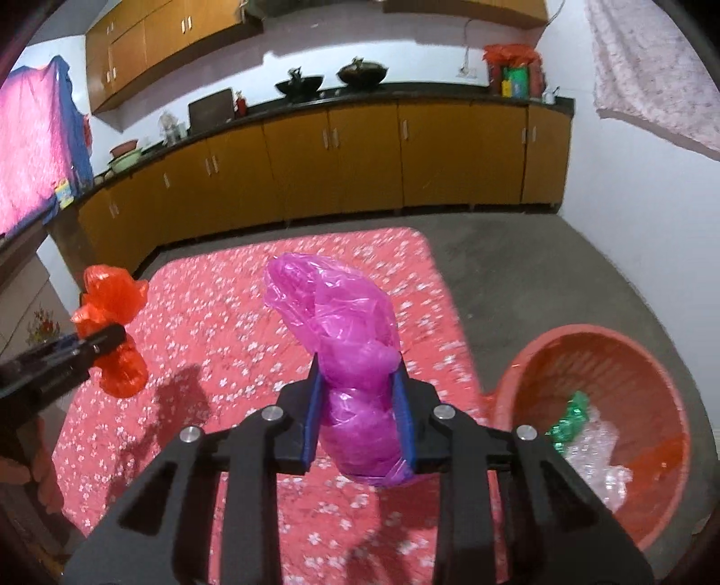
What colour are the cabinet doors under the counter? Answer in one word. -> Brown
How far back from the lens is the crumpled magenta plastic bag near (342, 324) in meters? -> Depth: 0.12 meters.
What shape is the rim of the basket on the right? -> Round
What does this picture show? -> A gripper holds a crumpled plastic bag above a table with a floral cover in a kitchen, with a basket to the right and another gripper holding a bag on the left.
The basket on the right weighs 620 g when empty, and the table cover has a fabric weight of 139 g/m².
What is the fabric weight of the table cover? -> The table cover has a fabric weight of 139 g/m².
